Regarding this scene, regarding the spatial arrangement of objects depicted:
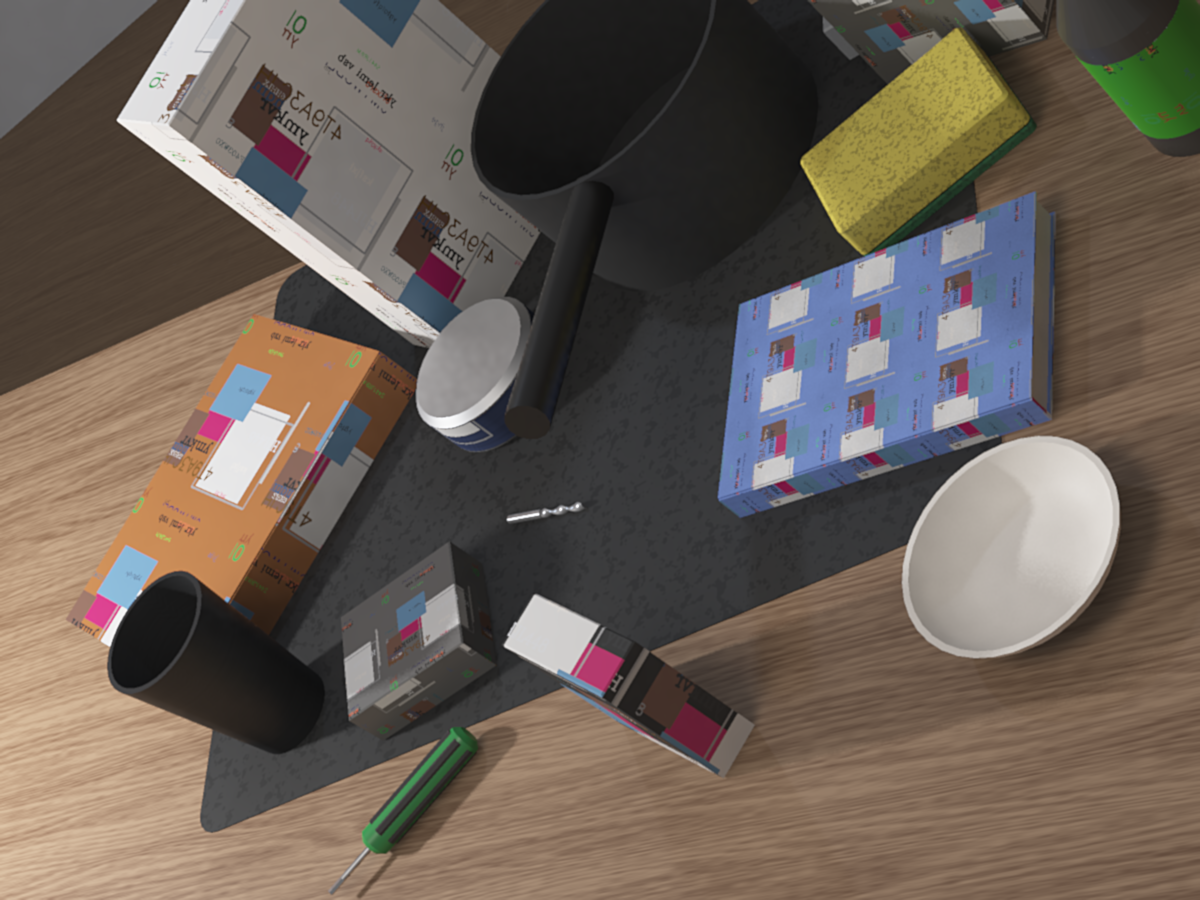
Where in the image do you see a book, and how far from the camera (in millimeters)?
(893, 358), 1066 millimeters

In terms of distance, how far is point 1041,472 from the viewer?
3.214 feet

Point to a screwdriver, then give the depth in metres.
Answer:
[415,795], 1.140 metres

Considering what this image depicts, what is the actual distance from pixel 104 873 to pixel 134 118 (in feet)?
1.42

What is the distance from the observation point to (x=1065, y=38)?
99.8cm

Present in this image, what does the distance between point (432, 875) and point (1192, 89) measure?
518 millimetres

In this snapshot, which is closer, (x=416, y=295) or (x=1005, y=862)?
(x=1005, y=862)

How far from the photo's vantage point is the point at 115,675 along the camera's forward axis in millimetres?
1212

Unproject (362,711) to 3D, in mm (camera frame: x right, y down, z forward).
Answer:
(-123, 135, 1182)

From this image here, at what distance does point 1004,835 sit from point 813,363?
278 mm

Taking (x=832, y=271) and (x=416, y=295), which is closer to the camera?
(x=832, y=271)

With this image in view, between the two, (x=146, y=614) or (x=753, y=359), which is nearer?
(x=753, y=359)

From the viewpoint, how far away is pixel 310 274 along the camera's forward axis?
149.8cm

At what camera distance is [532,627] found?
1.03 meters

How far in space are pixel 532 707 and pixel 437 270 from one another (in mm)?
290

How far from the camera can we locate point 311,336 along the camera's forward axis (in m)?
1.39

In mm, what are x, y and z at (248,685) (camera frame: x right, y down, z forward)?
(-186, 125, 1211)

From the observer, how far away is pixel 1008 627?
958 millimetres

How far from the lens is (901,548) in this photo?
1029 millimetres
